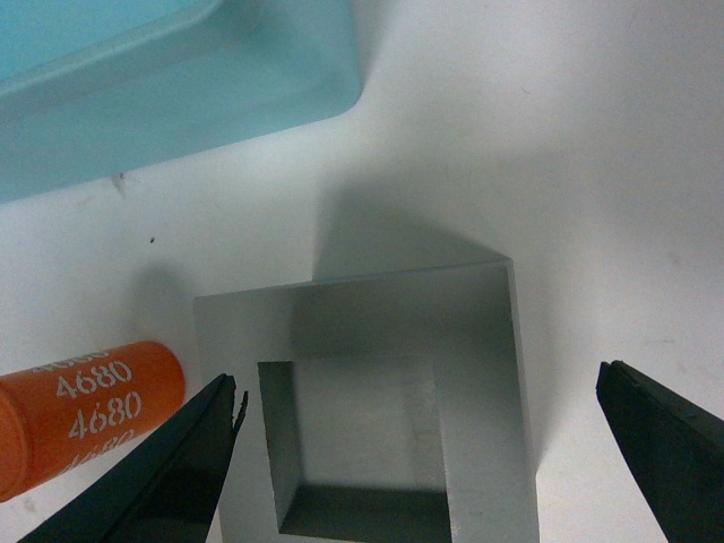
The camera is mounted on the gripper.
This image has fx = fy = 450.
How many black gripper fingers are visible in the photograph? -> Two fingers
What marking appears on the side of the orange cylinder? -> The number 4680 is printed repeatedly in pale characters.
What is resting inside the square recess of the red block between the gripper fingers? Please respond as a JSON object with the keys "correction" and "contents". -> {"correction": "The block is grey, not red.", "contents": "The recess appears empty."}
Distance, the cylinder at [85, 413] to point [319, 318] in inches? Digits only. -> 4.9
